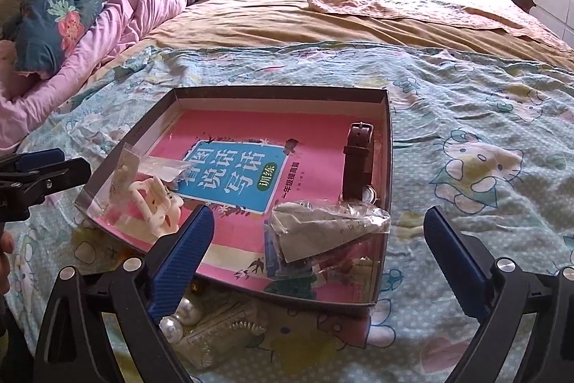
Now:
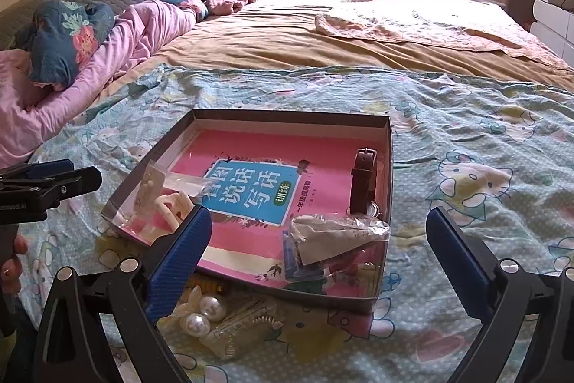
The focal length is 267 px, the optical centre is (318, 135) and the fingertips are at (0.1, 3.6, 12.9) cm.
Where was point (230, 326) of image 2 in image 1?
[205, 332]
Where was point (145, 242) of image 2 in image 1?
[119, 234]
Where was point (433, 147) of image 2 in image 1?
[436, 125]
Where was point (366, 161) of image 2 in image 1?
[362, 137]
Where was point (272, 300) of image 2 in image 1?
[252, 302]
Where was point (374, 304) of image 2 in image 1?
[372, 307]
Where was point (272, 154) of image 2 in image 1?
[256, 134]
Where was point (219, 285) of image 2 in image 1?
[193, 283]
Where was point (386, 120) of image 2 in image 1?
[384, 95]
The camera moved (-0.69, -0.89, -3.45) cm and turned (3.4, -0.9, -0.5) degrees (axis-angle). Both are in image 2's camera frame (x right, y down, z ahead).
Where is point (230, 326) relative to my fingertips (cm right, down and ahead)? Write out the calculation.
Match in image 1: (205, 332)
Lens distortion: too large to triangulate
Depth ≈ 15.4 cm
Right of the camera ≈ -6.6 cm
Down from the camera ≈ 14.3 cm
From the fingertips = (right, down, depth) - fingertips = (-6.6, 14.3, 15.4) - (0.1, 3.6, 12.9) = (-6.7, 10.7, 2.5) cm
Between the fingers? no
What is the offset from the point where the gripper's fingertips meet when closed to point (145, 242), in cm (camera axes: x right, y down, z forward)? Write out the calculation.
Match in image 1: (119, 234)
Lens distortion: too large to triangulate
Depth ≈ 19.6 cm
Right of the camera ≈ -16.1 cm
Down from the camera ≈ 10.0 cm
From the fingertips = (right, down, depth) - fingertips = (-16.1, 10.0, 19.6) - (0.1, 3.6, 12.9) = (-16.2, 6.4, 6.7) cm
Between the fingers? no
